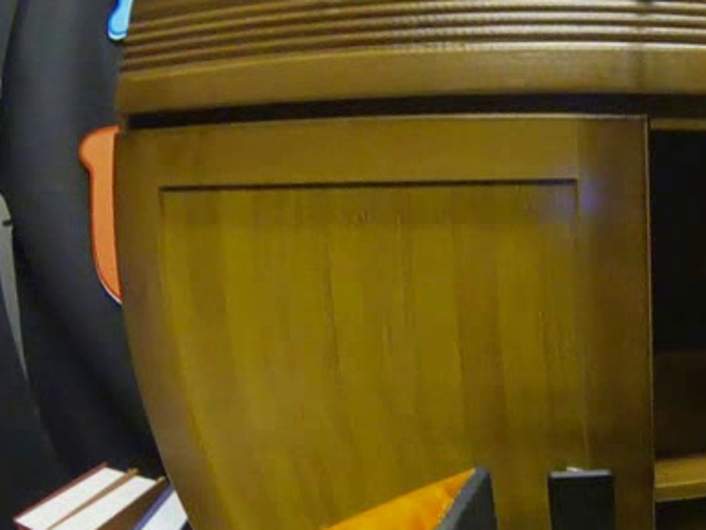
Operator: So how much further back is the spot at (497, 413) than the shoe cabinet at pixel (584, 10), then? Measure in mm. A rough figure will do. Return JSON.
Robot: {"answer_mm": 53}
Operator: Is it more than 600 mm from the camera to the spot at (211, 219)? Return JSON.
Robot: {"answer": false}
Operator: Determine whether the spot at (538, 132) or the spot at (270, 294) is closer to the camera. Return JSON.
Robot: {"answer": "spot at (538, 132)"}
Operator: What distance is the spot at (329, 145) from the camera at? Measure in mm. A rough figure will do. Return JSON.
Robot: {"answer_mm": 264}
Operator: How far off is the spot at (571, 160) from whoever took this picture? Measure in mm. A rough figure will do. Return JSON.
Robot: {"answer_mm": 240}
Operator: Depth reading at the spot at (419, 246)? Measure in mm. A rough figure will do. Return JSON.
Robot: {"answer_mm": 267}
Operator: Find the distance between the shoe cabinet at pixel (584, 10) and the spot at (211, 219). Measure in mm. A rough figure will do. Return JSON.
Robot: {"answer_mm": 208}
